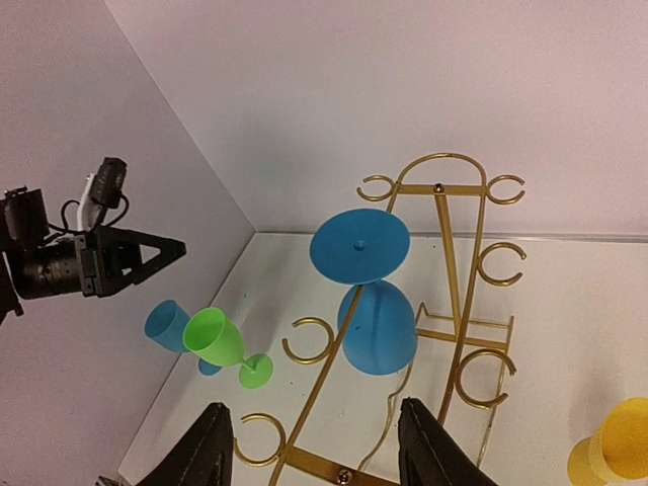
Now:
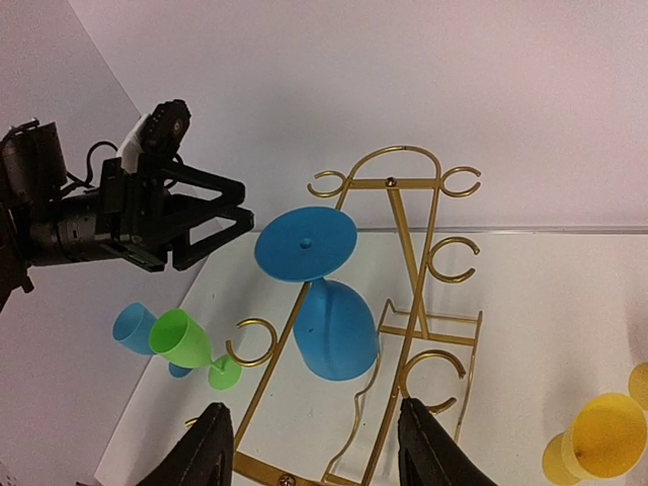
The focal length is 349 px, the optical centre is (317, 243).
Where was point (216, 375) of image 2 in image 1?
[247, 373]
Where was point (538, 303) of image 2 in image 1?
[567, 309]
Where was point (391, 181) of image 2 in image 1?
[439, 187]
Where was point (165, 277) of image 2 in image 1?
[197, 276]
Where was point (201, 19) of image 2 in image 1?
[241, 21]
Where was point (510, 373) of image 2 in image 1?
[539, 377]
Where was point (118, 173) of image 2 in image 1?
moved
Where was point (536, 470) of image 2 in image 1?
[561, 473]
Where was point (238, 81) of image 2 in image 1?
[277, 83]
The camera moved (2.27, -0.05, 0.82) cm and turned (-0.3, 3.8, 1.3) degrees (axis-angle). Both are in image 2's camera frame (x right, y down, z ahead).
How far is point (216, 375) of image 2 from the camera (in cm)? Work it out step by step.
In image 1: (247, 373)
Lens distortion: too large to triangulate
Depth by eye ≈ 61.7 cm
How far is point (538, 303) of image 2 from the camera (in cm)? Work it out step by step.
In image 1: (567, 309)
Lens distortion: too large to triangulate
Depth by eye ≈ 47.5 cm
